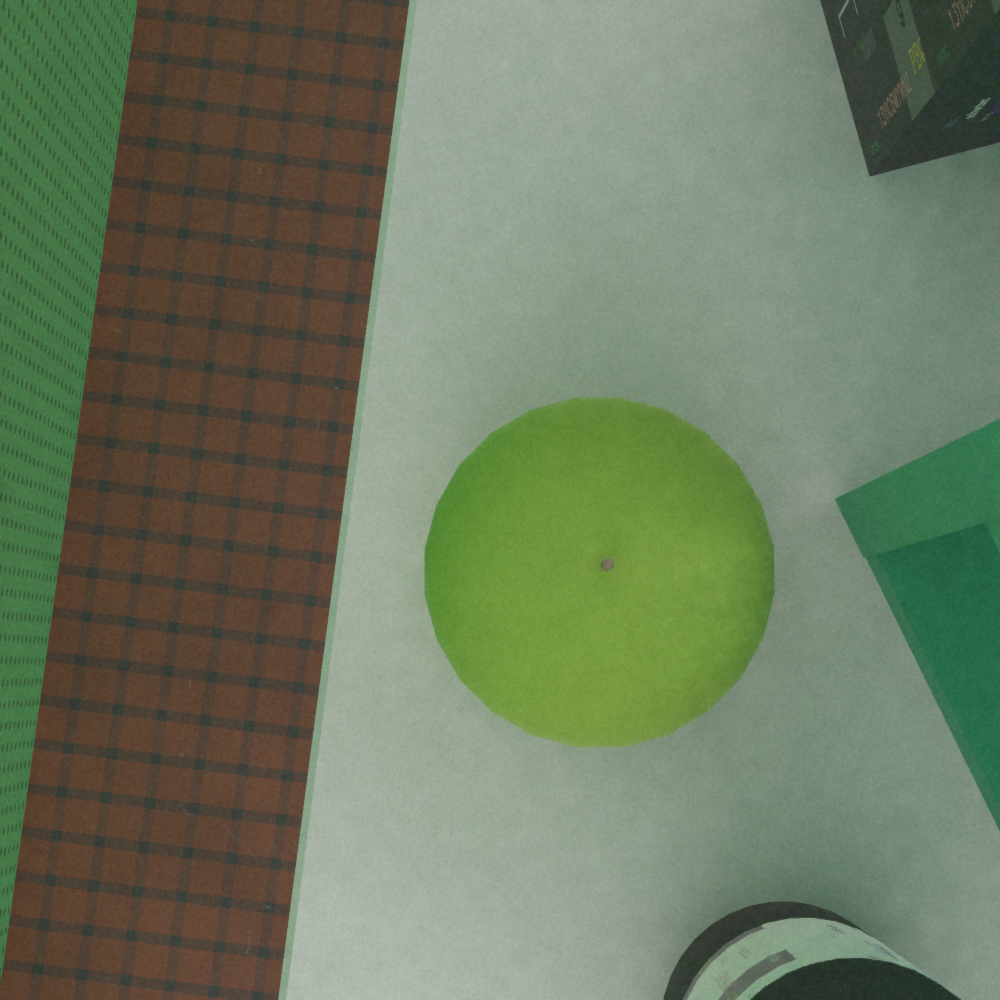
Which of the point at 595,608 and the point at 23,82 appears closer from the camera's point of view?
the point at 595,608

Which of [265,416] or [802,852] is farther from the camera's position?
[265,416]

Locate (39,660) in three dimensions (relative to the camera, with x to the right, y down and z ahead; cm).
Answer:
(-25.7, 9.0, 135.2)

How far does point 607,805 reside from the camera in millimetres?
592

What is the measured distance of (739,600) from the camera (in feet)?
1.748

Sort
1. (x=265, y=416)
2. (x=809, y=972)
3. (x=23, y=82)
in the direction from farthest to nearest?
1. (x=265, y=416)
2. (x=23, y=82)
3. (x=809, y=972)

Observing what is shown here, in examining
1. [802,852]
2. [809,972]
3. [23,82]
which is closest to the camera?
[809,972]

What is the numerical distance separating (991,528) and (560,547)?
0.107m

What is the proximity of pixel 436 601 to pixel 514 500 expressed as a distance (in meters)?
0.032

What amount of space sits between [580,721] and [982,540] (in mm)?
115

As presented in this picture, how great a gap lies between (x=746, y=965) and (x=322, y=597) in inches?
34.62

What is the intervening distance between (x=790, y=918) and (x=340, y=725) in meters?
0.120

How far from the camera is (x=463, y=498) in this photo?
0.540 m

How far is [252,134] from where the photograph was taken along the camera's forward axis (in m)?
1.392

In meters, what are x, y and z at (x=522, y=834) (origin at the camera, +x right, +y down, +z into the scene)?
(0.005, 0.082, 0.591)

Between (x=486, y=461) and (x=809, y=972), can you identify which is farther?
(x=486, y=461)

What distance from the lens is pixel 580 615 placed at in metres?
0.522

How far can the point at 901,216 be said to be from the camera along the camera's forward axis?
602 millimetres

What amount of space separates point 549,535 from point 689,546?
0.031 meters

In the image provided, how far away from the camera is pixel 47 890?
4.467 feet

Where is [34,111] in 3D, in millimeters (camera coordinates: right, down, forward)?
(-223, -186, 1160)

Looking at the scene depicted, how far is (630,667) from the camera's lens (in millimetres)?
525

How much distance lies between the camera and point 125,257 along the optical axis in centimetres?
138.6
